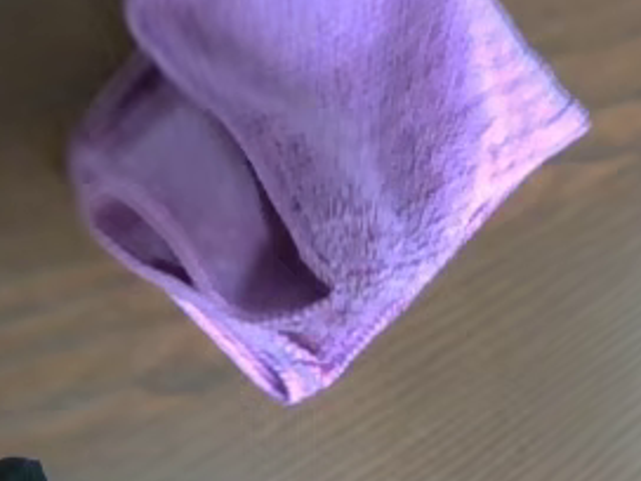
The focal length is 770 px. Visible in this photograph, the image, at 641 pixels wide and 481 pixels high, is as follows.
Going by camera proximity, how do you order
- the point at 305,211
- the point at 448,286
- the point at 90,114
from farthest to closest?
the point at 448,286 → the point at 90,114 → the point at 305,211

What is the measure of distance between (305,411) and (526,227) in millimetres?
106

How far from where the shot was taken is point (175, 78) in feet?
0.646

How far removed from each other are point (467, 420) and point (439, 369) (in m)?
0.020

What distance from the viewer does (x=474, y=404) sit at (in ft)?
0.843

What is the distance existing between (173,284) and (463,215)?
0.079 meters

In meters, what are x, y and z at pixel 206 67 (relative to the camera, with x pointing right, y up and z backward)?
(-0.029, 0.045, -0.203)

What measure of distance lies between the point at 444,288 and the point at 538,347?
0.140ft

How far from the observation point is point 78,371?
219mm

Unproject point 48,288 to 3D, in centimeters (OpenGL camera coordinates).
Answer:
(-7.4, -1.3, -22.0)

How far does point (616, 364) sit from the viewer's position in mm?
279

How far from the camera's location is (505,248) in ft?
0.892

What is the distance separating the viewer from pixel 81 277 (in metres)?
0.223

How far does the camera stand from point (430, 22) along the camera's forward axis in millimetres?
220

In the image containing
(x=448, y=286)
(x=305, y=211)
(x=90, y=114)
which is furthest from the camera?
(x=448, y=286)

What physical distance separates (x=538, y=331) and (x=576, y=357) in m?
0.019

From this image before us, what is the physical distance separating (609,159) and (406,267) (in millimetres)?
143

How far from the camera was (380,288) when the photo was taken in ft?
0.621

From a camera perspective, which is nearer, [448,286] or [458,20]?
[458,20]

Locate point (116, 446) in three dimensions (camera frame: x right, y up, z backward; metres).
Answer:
(-0.056, -0.057, -0.218)

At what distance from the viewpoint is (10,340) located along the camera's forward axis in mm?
215

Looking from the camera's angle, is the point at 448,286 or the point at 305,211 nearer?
the point at 305,211

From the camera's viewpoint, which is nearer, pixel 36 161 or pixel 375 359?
pixel 36 161
